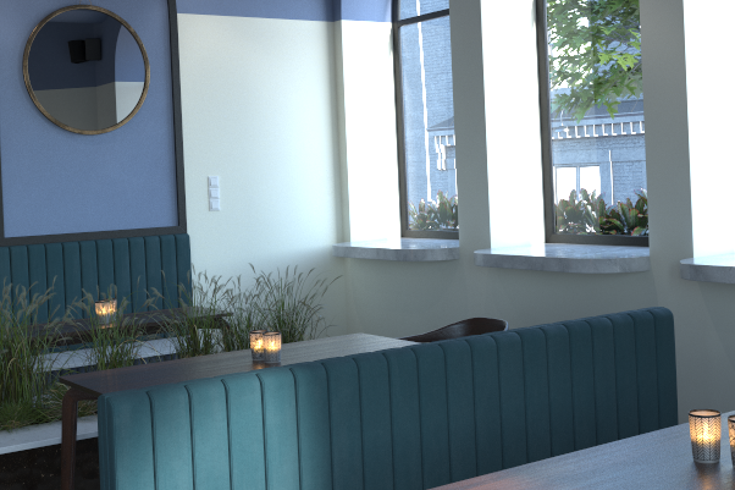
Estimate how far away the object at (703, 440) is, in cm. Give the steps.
Opposite edges: (704, 409), (704, 464)
Physical span ≈ 13.6 cm
Span in the image = 464 - 409 = 55 px
Focal length ≈ 1080 px
Depth = focal length × physical span / span in the image = 1080 × 13.6 / 55 = 267.1 cm
